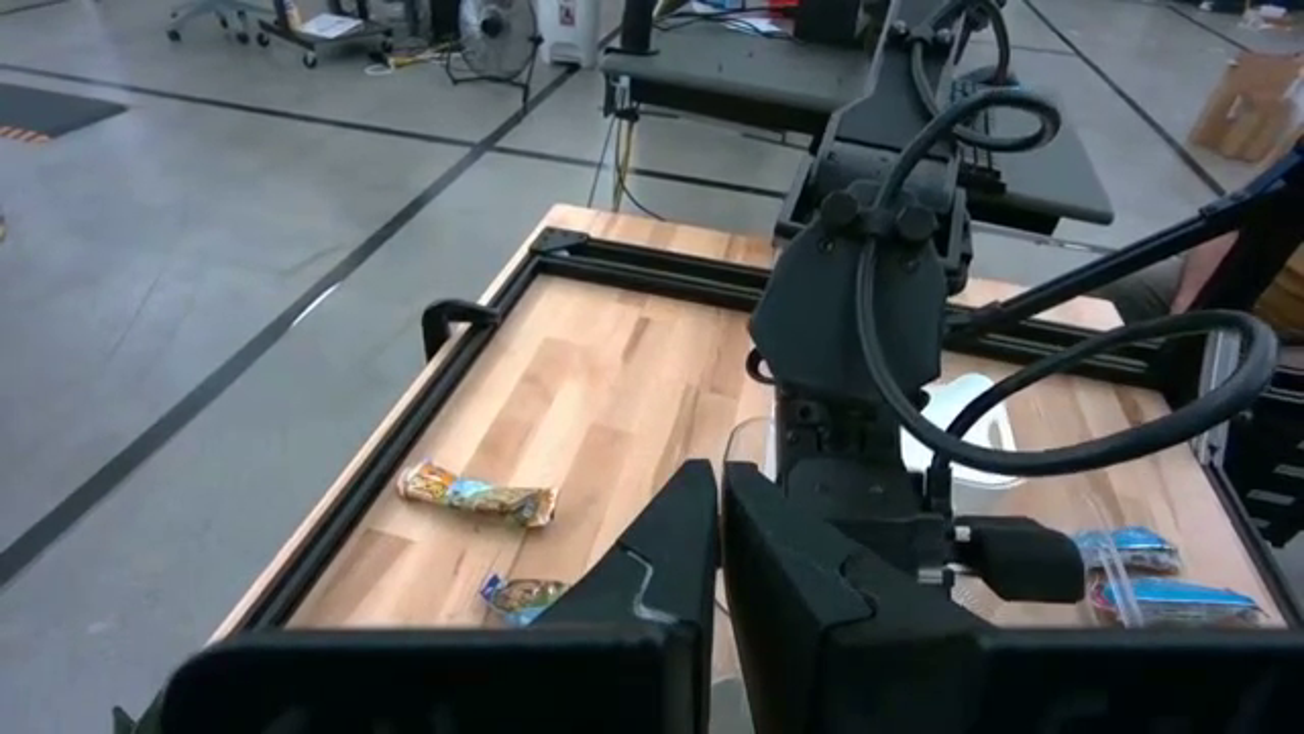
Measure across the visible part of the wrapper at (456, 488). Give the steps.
Actual span ≈ 13.3 cm
Edge pixels: (400, 476), (553, 510)
Span in the image = √((553 - 400)² + (510 - 476)²) = 157 px
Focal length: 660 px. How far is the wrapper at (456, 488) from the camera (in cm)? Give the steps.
Depth = focal length × actual span / span in the image = 660 × 13.3 / 157 = 55.9 cm
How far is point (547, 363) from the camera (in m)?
0.682
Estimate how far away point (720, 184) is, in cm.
304.2
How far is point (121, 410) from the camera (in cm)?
174.3
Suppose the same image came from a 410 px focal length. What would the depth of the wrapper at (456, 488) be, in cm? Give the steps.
Depth = focal length × actual span / span in the image = 410 × 13.3 / 157 = 34.7 cm
